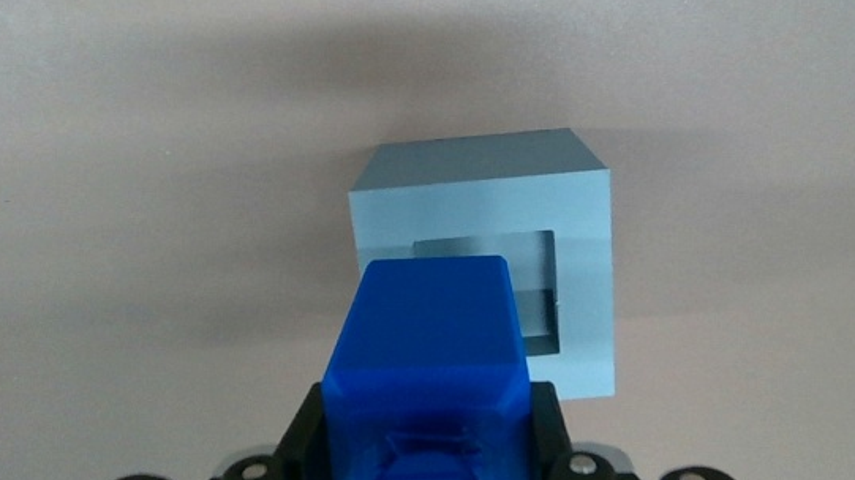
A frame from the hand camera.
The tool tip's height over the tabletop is 5.8 inches.
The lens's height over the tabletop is 11.1 inches.
